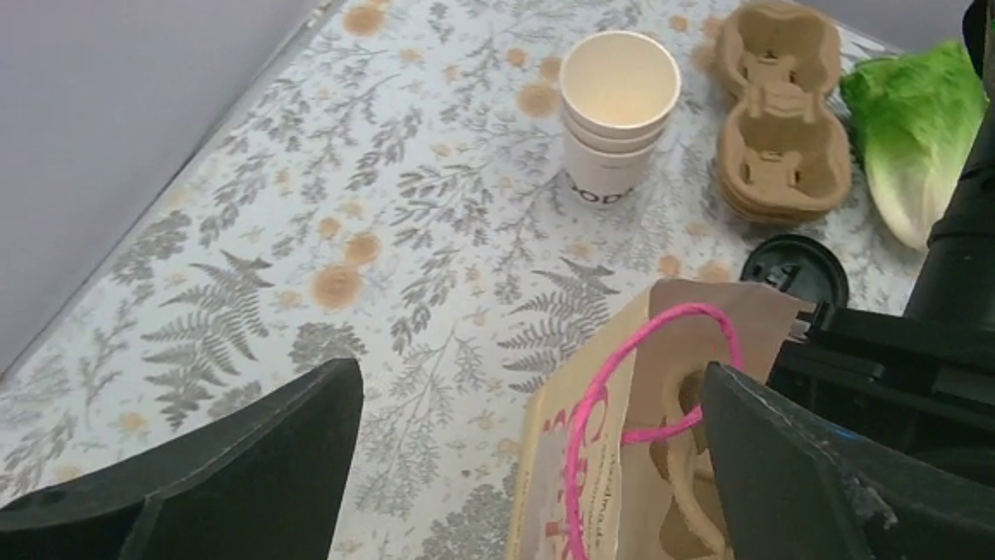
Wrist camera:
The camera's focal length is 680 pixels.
> If you listed the objects in the order a Hebrew reader scans a line, which comes first, the white paper cup at pixel <617, 78> or the lid at pixel <794, 264>?
The lid.
> If you number the objects in this photo along a horizontal line so that the lid at pixel <794, 264> gets a smaller number than the white paper cup at pixel <617, 78>, do you start counting from the left or right?
Right.
